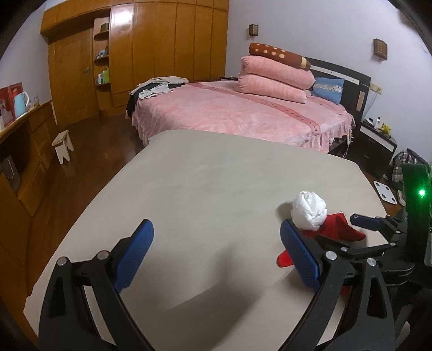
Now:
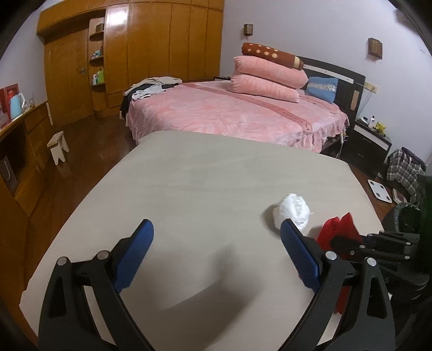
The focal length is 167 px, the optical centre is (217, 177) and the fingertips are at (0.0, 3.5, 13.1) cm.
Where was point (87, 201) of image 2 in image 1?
[95, 203]
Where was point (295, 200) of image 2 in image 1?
[309, 197]
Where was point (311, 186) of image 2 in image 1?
[320, 186]
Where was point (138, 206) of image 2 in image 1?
[144, 207]
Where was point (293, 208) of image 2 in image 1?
[308, 205]
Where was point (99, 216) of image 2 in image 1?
[107, 219]
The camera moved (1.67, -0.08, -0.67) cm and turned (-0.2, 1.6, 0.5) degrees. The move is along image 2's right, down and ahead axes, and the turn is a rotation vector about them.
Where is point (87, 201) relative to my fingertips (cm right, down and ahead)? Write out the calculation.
In image 1: (95, 203)
Lens distortion: too large to triangulate
Depth by eye ~ 22.1 cm
Right of the camera ~ -22.4 cm
Down from the camera ~ 4.1 cm
From the fingertips = (right, down, depth) - fingertips = (-22.4, 4.1, 22.1) - (0.0, 3.5, 13.1) = (-22.4, 0.6, 9.0) cm
Between the fingers? no
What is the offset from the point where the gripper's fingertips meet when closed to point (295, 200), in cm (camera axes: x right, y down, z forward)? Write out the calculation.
In image 1: (309, 197)
Lens distortion: too large to triangulate
Depth by eye ~ 20.0 cm
Right of the camera ~ 10.3 cm
Down from the camera ~ 3.0 cm
From the fingertips = (right, down, depth) - fingertips = (10.3, 3.0, 20.0) - (0.0, 3.5, 13.1) = (10.3, -0.5, 6.9) cm
Between the fingers? no
